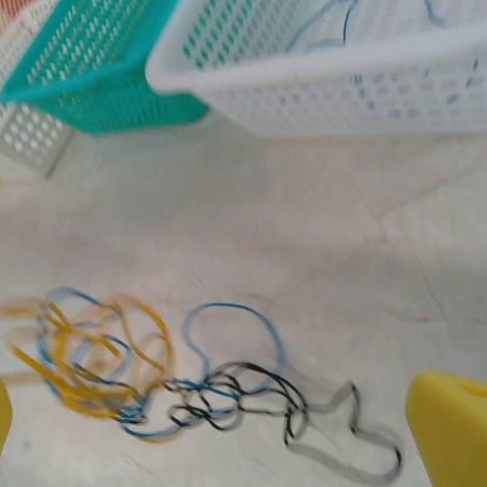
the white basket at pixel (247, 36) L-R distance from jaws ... 3.7 centimetres right
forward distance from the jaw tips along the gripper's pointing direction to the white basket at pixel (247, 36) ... 31.6 centimetres
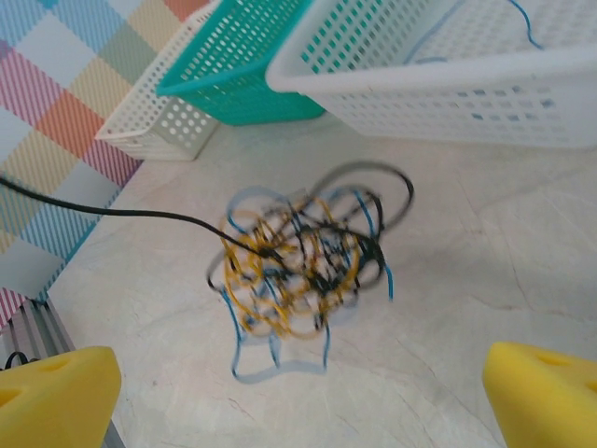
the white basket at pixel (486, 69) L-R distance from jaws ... 8.8 centimetres right
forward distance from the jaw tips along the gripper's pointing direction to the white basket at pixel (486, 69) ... 11.7 centimetres
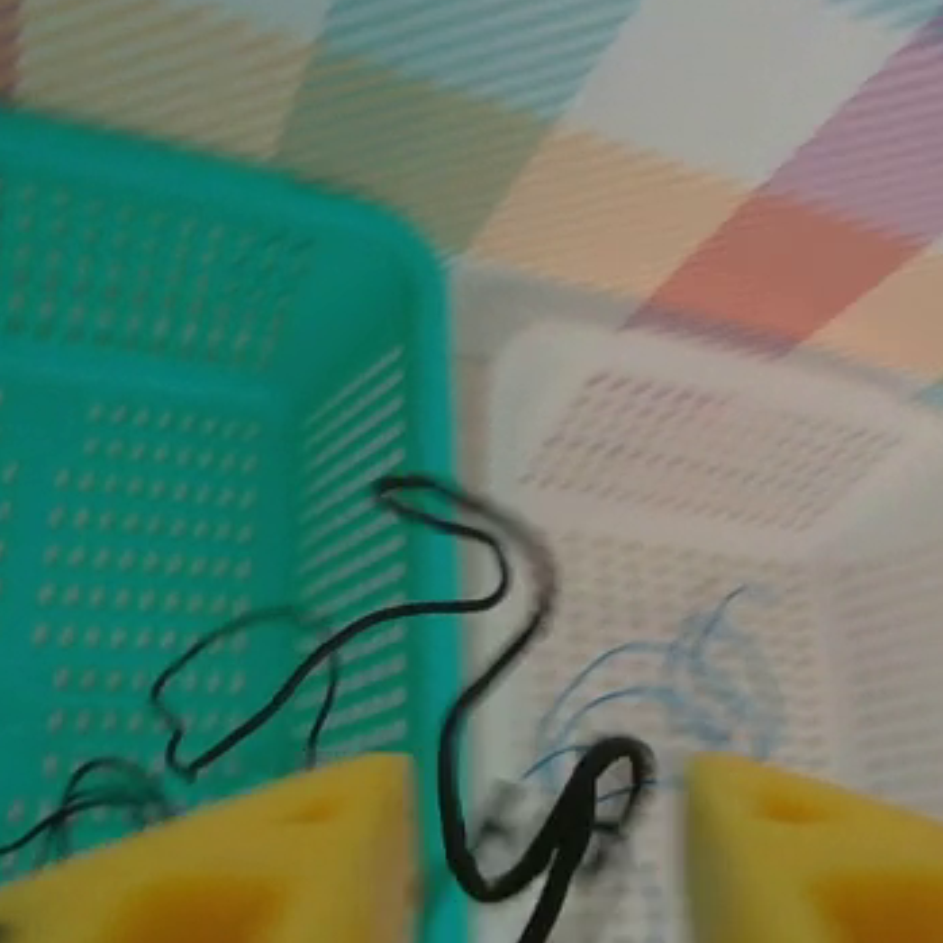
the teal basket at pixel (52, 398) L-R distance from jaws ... 19.2 centimetres left
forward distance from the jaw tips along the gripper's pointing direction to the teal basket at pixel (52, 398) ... 30.9 centimetres
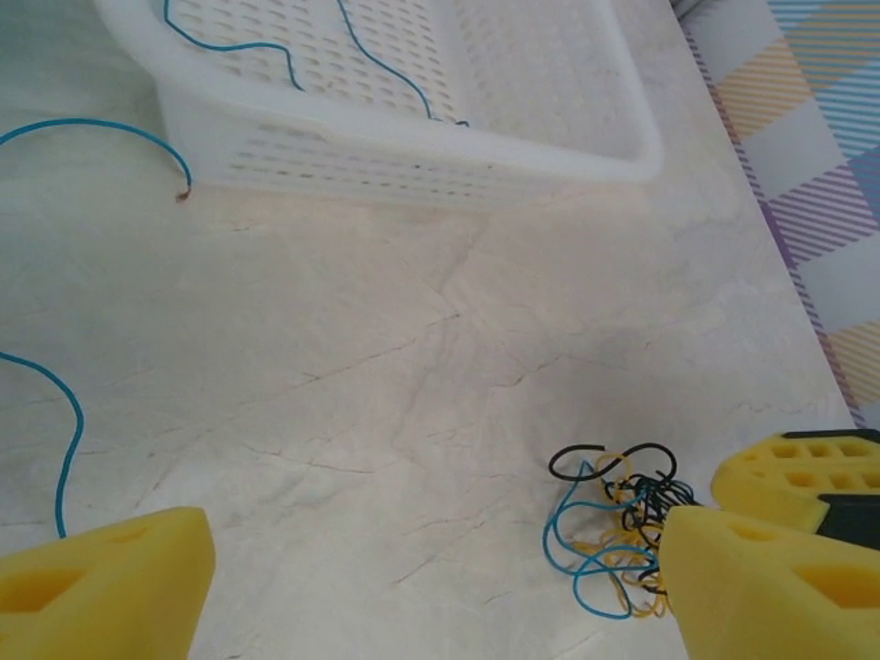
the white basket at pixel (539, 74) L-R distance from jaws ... 6.7 centimetres right
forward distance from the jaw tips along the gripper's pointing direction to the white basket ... 30.4 centimetres
